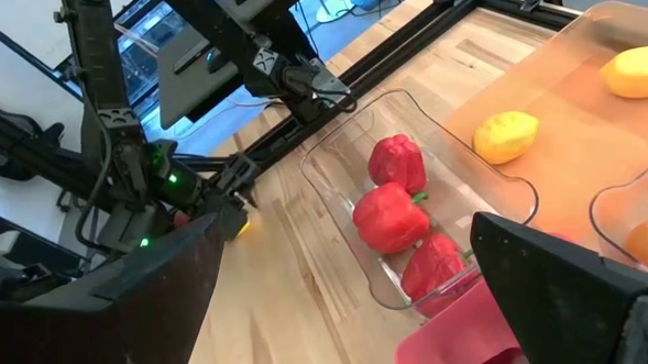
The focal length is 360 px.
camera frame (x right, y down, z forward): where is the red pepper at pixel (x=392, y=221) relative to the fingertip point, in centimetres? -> [6.7, 4.3, 29.0]
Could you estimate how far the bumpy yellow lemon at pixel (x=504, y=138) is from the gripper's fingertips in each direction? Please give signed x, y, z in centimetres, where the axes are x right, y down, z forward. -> [20.0, -5.2, 30.3]
